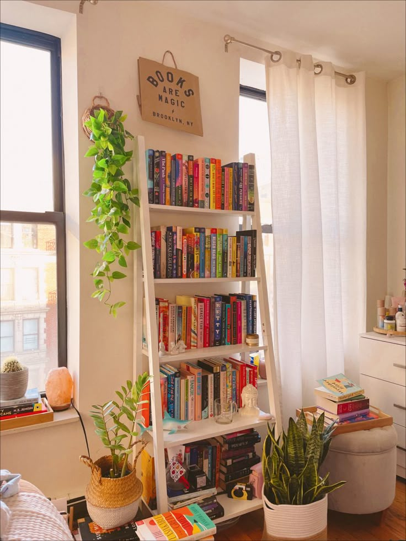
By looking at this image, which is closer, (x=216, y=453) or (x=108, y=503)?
(x=108, y=503)

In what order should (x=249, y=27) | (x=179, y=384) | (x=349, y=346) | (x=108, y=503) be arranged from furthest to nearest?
(x=349, y=346) > (x=249, y=27) > (x=179, y=384) > (x=108, y=503)

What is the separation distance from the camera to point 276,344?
7.65 ft

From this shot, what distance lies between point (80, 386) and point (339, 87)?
2.32 m

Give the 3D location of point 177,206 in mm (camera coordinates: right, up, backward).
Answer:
(-110, 280, -1855)

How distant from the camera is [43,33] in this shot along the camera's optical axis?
197 centimetres

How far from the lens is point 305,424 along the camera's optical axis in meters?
1.84

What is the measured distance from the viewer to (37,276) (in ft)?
6.48

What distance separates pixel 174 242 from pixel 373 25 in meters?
1.62

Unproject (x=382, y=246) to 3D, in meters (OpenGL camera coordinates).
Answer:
(1.26, 0.17, -2.97)

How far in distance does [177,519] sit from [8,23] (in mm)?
2188

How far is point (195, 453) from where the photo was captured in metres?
1.93

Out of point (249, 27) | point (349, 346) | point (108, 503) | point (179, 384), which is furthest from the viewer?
point (349, 346)

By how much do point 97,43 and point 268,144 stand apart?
47.1 inches

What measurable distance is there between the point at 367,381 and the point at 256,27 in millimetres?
2070

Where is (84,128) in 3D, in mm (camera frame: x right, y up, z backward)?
(-511, 612, -1833)

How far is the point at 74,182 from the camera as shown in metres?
1.88

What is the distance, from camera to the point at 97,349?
1902 mm

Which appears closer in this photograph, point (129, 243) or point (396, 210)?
point (129, 243)

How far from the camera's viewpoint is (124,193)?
1.77 m

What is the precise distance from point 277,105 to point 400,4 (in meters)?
0.72

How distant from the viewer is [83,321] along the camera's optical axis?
1.87 metres

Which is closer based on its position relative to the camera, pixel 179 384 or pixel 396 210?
pixel 179 384
